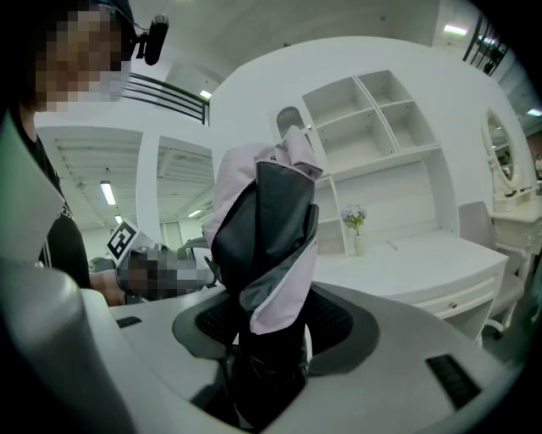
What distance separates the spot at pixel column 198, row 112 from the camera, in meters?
1.813 meters.
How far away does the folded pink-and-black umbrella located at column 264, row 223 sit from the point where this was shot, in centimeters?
8.3 centimeters.
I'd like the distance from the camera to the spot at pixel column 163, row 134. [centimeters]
116.8 centimeters.
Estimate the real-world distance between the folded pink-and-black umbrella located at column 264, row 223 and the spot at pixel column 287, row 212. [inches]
0.7 inches.
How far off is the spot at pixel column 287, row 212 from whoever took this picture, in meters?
0.086 meters.
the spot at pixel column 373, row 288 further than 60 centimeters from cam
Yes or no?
No.
